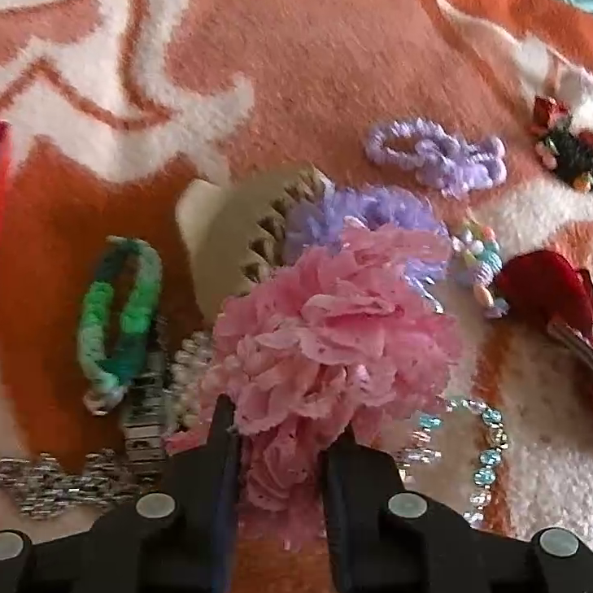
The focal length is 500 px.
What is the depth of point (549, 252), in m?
0.26
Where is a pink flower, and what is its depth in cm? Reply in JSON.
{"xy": [336, 343], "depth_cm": 10.9}
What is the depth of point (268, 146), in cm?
30.9
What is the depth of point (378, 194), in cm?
24.9
